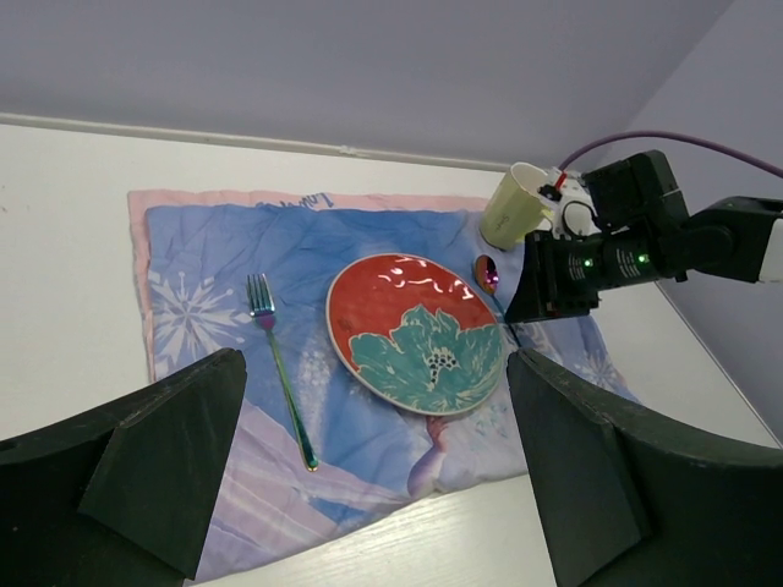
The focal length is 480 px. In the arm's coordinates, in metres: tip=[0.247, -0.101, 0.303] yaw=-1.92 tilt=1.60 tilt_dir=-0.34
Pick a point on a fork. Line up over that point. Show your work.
Fork: at (259, 296)
Going straight down, the gripper lands at: (253, 562)
Error right in the image ≈ -0.039 m
Error up in the image ≈ 0.248 m
Image right, in the arm's axes = (cos(yaw), sin(yaw)) = (cos(-1.92), sin(-1.92)) = (-0.342, -0.940)
Image up, in the arm's axes = (-sin(yaw), cos(yaw)) = (0.940, -0.342)
Move = error right × image right + error up × image up = -0.039 × (-0.342, -0.940) + 0.248 × (0.940, -0.342) = (0.246, -0.048) m
Target = tip + move = (0.247, -0.101) + (0.246, -0.048) = (0.493, -0.149) m
Distance to move = √(0.246² + (-0.048)²) = 0.251 m
Already lined up (within 0.02 m)? 0.251 ≥ 0.02, so no
